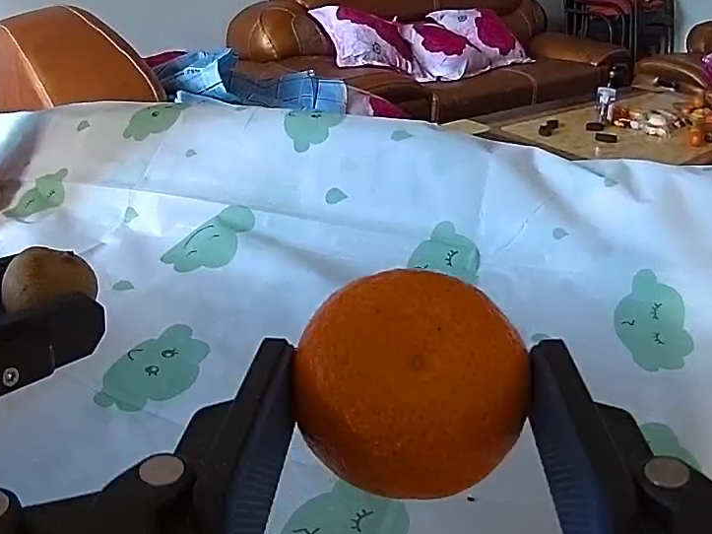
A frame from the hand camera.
When the brown fruit located at x=37, y=277 and the orange located at x=410, y=370 are compared by distance to the camera, the closer is the orange.
A string stretched from the orange located at x=410, y=370 to the brown fruit located at x=37, y=277 would measure 0.111 m.
The breadth of the orange located at x=410, y=370 is about 0.043 m.
